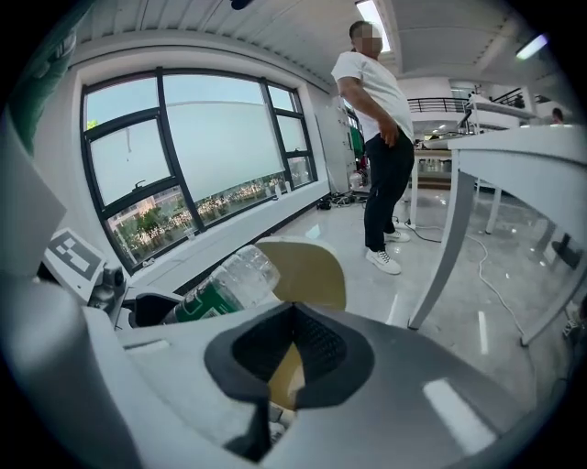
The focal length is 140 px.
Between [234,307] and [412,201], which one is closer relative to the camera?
[234,307]

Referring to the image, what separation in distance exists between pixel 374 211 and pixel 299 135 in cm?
262.9

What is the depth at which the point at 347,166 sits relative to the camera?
2.571 m

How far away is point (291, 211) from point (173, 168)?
1.658 metres

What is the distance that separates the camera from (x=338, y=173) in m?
2.682

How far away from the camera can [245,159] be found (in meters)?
1.794

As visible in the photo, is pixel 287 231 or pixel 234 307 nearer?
pixel 234 307

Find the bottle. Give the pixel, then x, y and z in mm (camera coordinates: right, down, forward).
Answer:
[220, 285], at (-76, 53, 127)

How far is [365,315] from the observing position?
63.6cm

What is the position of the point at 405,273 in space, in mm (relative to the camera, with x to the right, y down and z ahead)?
(751, 270, 778)

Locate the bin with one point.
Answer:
(312,267)

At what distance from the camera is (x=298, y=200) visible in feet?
7.513

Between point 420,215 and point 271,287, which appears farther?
point 420,215

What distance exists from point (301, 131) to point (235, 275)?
10.842ft

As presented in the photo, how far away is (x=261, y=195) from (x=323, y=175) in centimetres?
157.2

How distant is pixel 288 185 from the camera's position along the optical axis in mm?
2354

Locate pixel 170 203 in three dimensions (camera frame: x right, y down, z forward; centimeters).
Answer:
(-134.3, -32.4, 117.5)

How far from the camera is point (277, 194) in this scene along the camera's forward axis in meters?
2.178

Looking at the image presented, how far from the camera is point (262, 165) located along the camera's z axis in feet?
6.665
